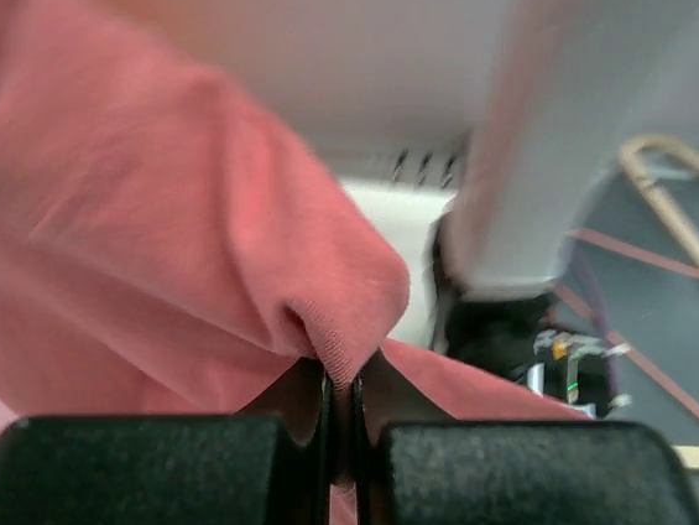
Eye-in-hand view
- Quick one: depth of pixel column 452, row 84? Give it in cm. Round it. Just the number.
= 56
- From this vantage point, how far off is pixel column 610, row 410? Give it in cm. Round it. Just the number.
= 37
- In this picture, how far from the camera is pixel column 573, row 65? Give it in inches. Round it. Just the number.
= 6
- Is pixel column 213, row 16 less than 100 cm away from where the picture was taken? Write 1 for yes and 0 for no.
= 1
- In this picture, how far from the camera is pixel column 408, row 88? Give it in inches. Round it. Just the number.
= 23
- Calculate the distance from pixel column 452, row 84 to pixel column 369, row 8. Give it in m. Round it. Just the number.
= 0.13
